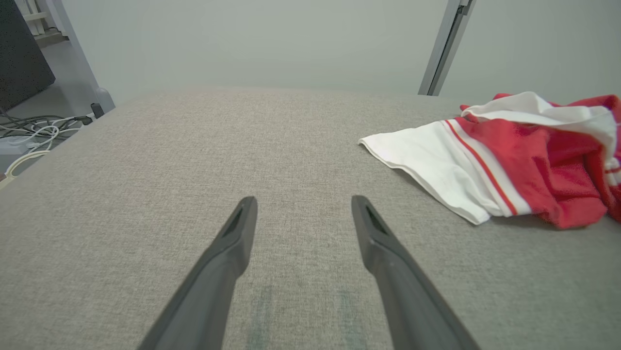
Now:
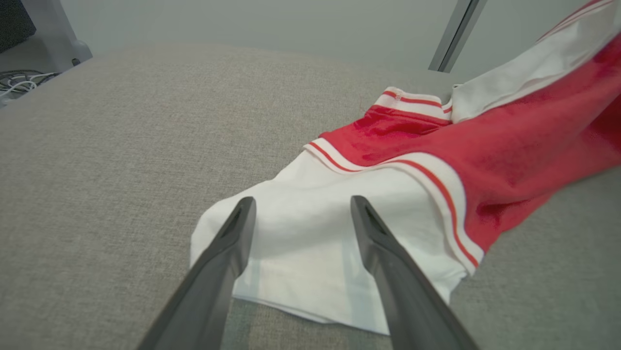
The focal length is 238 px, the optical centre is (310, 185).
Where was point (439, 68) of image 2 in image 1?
[428, 92]
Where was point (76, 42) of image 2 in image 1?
[98, 89]
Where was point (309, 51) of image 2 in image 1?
[308, 85]
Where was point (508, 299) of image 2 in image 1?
[493, 279]
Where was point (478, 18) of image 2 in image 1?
[458, 45]
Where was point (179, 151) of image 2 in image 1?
[212, 178]
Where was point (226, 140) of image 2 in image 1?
[249, 166]
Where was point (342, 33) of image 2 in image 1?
[337, 67]
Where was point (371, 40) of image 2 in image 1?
[364, 72]
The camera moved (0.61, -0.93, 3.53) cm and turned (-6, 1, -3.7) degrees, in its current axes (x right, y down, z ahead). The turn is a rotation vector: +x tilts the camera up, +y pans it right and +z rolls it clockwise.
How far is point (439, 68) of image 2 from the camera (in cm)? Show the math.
Match in image 1: (428, 92)
Lens distortion: small
Without the rotation = (428, 92) rotated by (6, -1, 3.7) degrees = (435, 71)
Shift in x = 435 - 439 = -4 px, too small to triangulate
Depth by eye ~ 62.9 cm
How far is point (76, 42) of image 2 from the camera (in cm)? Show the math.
Match in image 1: (98, 89)
Lens distortion: too large to triangulate
Depth by eye ~ 60.4 cm
